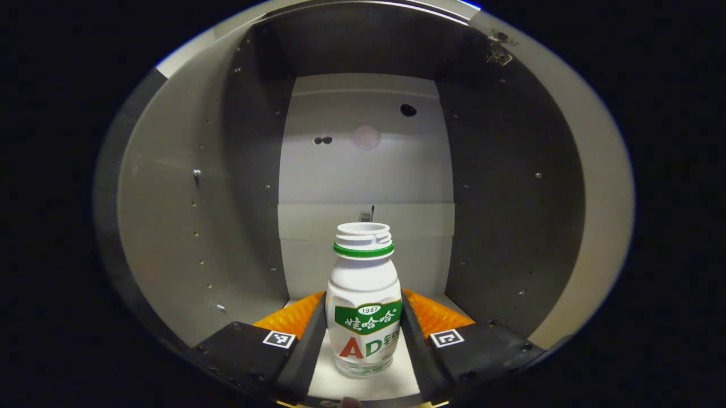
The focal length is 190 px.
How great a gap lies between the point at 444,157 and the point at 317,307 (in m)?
0.38

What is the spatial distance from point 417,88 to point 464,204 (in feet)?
1.11

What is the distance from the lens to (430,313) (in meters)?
0.09

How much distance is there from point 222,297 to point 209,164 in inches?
6.65

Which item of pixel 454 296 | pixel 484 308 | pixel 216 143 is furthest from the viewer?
pixel 454 296

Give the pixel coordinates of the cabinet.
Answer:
[171, 226]

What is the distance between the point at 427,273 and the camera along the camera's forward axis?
0.35 meters

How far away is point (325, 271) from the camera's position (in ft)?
1.11

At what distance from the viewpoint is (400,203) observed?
0.35 m

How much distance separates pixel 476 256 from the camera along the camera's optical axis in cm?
25.6

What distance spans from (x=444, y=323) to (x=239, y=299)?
23.6 cm

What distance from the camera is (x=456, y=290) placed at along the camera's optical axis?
0.976ft

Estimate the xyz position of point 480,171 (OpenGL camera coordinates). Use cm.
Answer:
(19.7, 6.4, -25.2)

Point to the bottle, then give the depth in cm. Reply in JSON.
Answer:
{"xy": [363, 306], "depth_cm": 9.1}

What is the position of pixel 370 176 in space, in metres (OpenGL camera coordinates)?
(0.016, 0.064, -0.346)

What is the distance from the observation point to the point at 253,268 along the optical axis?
0.22m

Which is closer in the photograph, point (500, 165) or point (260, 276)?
point (500, 165)

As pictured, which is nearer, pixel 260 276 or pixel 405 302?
pixel 405 302

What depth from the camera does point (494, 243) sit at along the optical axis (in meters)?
0.21

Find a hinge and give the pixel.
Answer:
[499,49]
